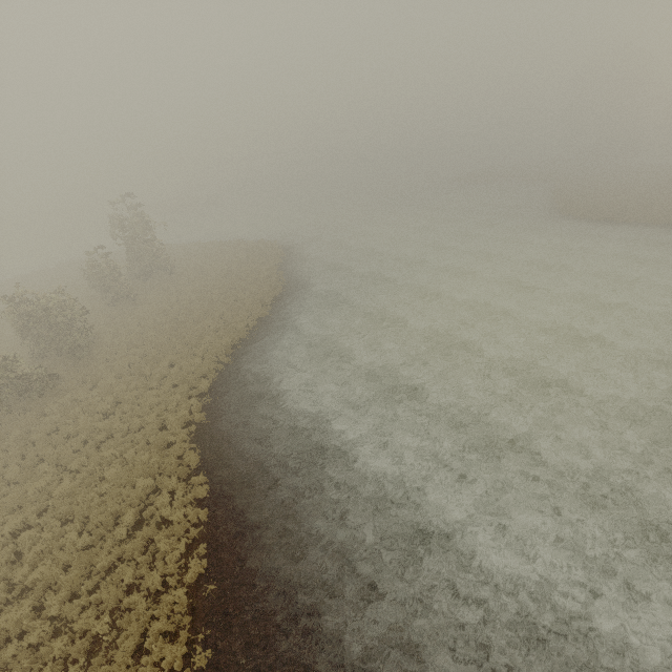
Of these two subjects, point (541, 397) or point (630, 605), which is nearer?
point (630, 605)

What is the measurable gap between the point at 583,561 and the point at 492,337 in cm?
1275

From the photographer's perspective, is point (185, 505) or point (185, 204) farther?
point (185, 204)

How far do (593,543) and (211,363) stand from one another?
18636mm

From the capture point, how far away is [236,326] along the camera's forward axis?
2386 cm

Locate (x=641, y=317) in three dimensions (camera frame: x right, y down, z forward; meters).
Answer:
(19.12, -1.15, 21.06)

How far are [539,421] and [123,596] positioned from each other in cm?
1643

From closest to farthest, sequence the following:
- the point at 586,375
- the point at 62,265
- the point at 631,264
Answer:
the point at 586,375 < the point at 631,264 < the point at 62,265

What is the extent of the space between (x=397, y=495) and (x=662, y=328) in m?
19.7

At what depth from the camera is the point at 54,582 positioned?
1059cm

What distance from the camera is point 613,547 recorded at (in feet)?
33.8

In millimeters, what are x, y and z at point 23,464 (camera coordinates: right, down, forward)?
(-13618, 5608, 14648)

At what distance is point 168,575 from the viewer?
34.6 ft

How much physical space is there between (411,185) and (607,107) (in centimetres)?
3439

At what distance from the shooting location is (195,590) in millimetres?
10141

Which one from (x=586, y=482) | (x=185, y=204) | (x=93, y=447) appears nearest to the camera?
(x=586, y=482)

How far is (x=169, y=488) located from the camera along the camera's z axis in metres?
12.8

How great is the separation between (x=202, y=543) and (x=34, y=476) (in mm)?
8739

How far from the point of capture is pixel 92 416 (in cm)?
1719

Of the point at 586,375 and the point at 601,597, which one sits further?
the point at 586,375
